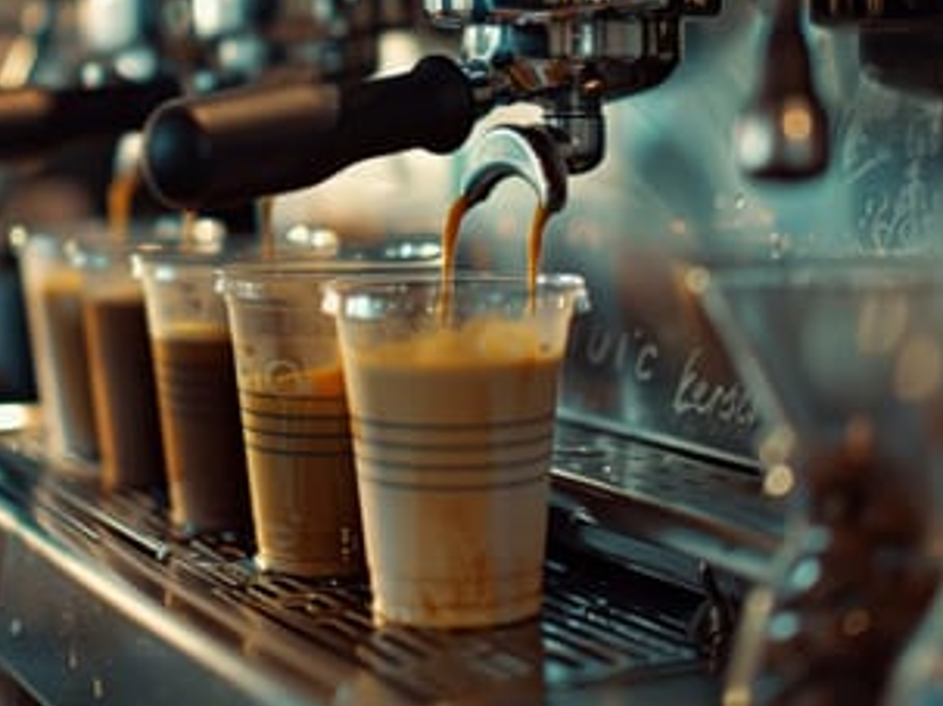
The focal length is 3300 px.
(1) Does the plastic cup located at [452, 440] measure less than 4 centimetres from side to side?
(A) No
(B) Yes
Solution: (A) No
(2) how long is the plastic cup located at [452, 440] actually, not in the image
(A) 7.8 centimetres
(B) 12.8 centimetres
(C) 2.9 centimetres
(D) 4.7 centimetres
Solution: (B) 12.8 centimetres
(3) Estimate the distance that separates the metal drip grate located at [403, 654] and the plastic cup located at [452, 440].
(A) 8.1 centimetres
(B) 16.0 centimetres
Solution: (A) 8.1 centimetres
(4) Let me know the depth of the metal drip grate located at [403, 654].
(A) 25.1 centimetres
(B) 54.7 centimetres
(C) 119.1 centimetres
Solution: (C) 119.1 centimetres
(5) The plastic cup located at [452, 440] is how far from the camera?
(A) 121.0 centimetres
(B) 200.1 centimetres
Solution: (A) 121.0 centimetres
